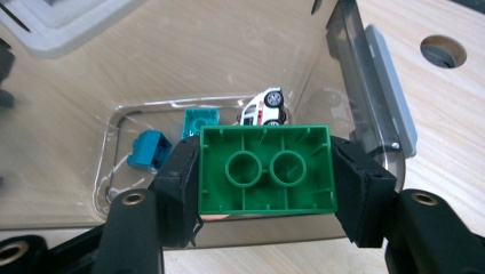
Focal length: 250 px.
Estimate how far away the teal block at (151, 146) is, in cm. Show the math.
Real size ≈ 3.4 cm
Opposite edges: (145, 168), (156, 131)
Size in the image = √((156 − 145)² + (168 − 131)²) = 39 px
Distance from the camera = focal length × real size / size in the image = 250 × 3.4 / 39 = 21.8 cm
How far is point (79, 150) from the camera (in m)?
0.257
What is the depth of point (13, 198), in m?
0.240
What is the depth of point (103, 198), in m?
0.236
